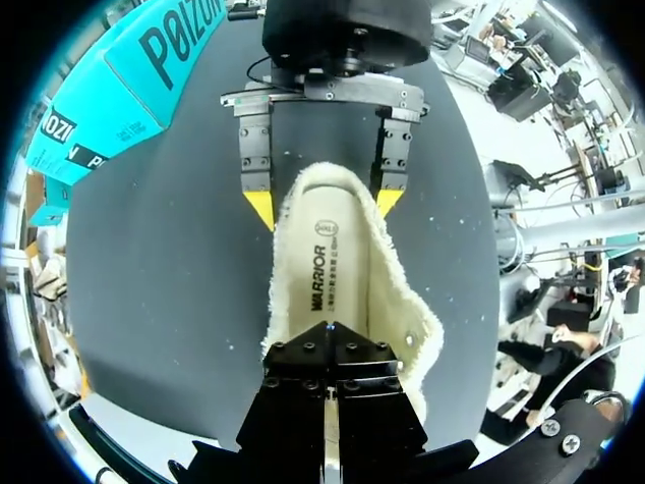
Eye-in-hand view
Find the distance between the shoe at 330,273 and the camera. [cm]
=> 14.8
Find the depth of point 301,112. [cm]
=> 20.5
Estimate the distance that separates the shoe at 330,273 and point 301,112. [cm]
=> 17.6
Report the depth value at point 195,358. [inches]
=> 6.6
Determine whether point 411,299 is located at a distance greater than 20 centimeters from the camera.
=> No.
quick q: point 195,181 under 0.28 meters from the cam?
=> Yes.
